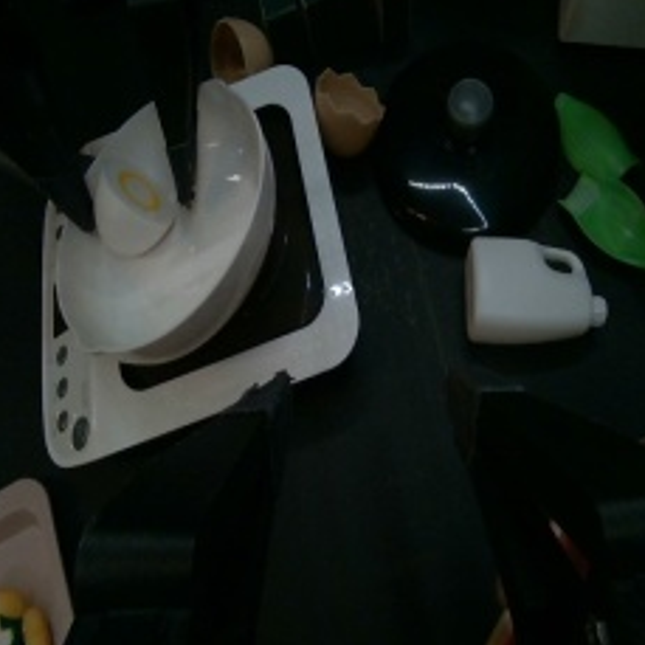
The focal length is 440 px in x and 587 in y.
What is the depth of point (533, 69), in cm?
30.9
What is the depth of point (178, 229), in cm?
26.3
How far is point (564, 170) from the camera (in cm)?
28.2
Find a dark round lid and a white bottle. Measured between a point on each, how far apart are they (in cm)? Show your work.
Dark round lid: at (463, 159), depth ≈ 27.8 cm
White bottle: at (536, 285), depth ≈ 24.2 cm
Offset across the image ≈ 7.0 cm
Depth offset = 27.8 − 24.2 = 3.6 cm
Straight-line distance = √(offset across the image² + depth offset²) = √(7.0² + 3.6²) = 7.9 cm
